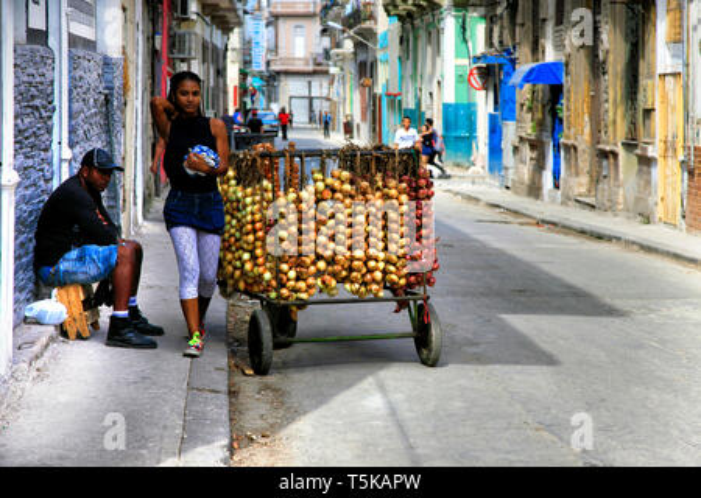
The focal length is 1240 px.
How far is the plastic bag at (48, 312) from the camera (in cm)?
818.8
